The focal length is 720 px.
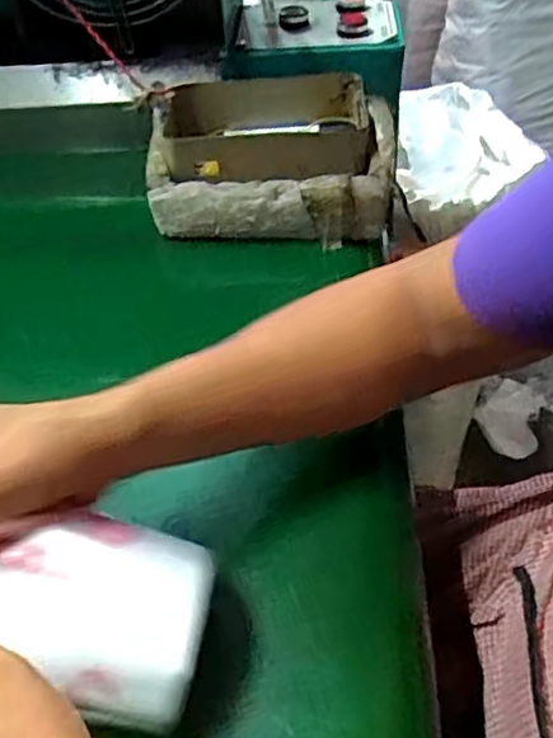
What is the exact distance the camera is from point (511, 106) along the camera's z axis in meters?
1.497

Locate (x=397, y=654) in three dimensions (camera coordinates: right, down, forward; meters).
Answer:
(0.061, 0.145, 0.369)

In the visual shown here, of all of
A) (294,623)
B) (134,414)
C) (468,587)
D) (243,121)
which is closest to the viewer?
(134,414)

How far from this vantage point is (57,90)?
67.2 centimetres

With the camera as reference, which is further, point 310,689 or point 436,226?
point 436,226

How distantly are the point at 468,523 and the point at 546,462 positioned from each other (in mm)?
729

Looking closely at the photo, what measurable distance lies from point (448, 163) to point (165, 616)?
802 mm

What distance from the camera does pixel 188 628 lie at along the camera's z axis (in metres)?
0.326

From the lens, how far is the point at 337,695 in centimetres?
34.7

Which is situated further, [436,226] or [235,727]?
[436,226]

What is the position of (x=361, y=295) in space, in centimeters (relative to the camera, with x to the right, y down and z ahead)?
(4.7, -4.1, 39.4)

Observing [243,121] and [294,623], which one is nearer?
[294,623]

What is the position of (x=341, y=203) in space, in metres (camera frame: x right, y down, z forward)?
(0.050, -0.129, 0.558)

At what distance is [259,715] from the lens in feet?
1.110

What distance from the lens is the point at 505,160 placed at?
3.289ft

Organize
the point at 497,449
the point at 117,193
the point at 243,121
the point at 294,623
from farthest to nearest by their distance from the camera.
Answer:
the point at 497,449
the point at 117,193
the point at 243,121
the point at 294,623

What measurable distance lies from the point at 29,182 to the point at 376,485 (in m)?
0.501

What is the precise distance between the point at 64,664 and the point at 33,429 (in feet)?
0.331

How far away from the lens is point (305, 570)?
1.285ft

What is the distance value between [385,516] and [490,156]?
0.784 meters

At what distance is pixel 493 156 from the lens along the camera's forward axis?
3.441 ft

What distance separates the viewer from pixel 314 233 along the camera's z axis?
0.580 m

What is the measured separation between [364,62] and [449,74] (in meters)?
1.035
